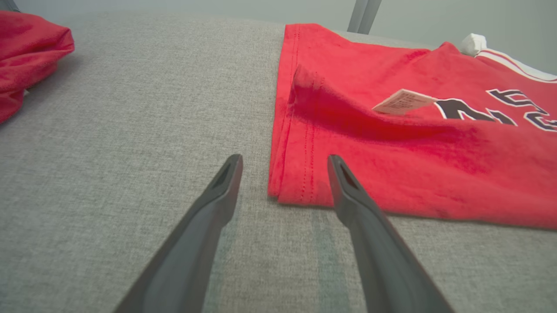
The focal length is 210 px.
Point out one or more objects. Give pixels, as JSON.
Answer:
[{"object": "small white label", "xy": [402, 101]}]

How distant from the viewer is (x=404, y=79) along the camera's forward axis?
207mm

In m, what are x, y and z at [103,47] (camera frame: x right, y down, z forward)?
(-0.164, -0.097, 0.194)

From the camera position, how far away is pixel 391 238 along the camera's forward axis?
65 millimetres

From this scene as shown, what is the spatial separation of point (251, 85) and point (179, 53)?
0.09 m

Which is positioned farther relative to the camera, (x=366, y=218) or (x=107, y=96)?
(x=107, y=96)

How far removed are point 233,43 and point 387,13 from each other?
0.51 meters

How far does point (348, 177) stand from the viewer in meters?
0.09

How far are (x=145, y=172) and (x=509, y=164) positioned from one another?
0.779ft

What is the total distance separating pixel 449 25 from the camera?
0.55 m

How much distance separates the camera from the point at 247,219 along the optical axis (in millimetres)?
109

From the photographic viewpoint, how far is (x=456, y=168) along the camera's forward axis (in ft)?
0.46

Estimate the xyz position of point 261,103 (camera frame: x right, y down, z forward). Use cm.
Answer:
(-1.2, -3.6, 16.2)

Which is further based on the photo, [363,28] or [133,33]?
[363,28]

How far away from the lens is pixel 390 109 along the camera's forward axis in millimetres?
161

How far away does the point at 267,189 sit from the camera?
0.12 m

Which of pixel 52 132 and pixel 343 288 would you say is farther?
pixel 52 132
